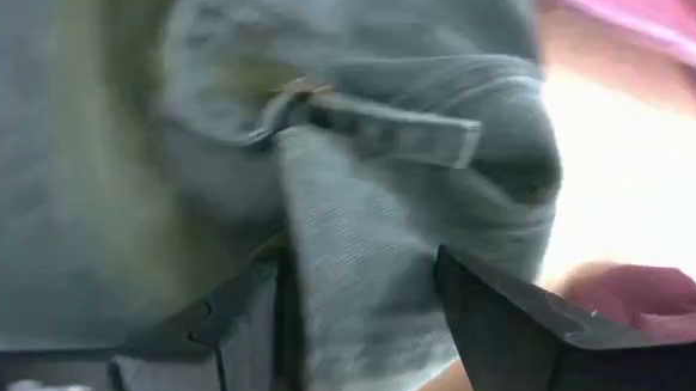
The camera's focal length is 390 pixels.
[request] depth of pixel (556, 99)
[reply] About 16.7 centimetres.
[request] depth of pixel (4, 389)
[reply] About 3.2 centimetres.
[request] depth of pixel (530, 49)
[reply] About 13.8 centimetres.
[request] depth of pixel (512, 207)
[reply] About 12.1 centimetres.
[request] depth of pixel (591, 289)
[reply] About 17.0 centimetres.
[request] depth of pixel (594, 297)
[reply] About 16.5 centimetres.
